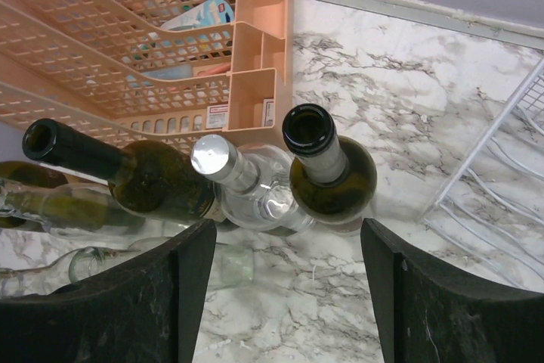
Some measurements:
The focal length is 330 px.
How wide must the gripper open to fit around the metal cap at pixel <213, 155>? In meters, please. Roughly is fine.
=> 0.04
Between the metal cap at pixel <213, 155> and the rack at pixel <69, 51>, which is nearer the lens?
=> metal cap
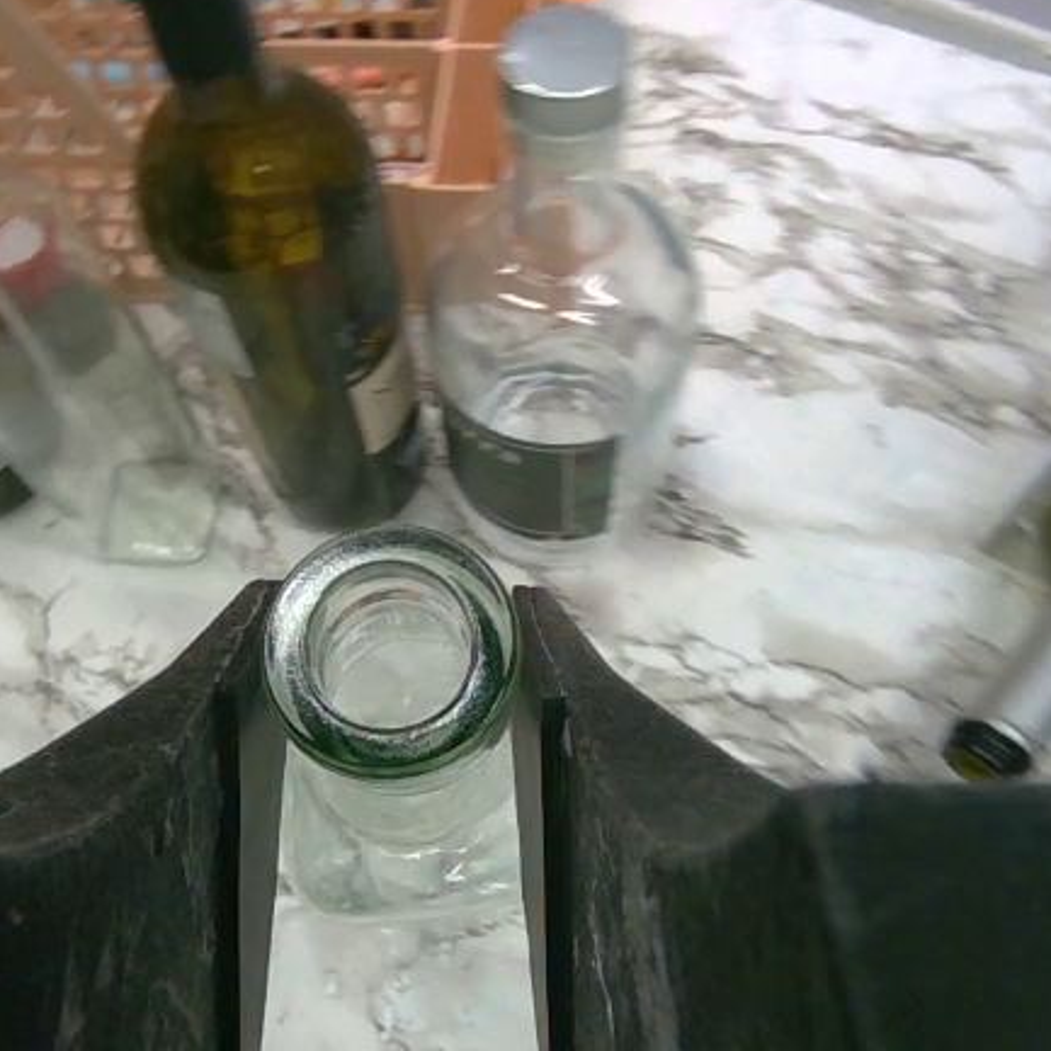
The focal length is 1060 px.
How wide must the gripper open to fit around the silver cap at pixel <564, 44>? In meters, please. Roughly is fine.
=> 0.03
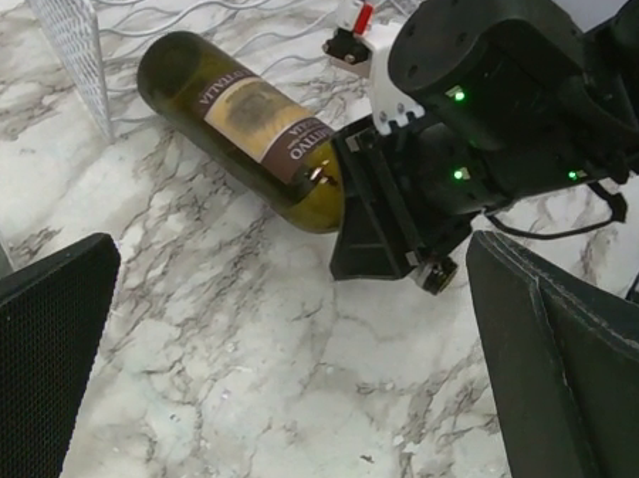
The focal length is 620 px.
How wide must the gripper open to fit around the bottle at pixel <263, 135>? In meters, please. Roughly is fine.
=> 0.07
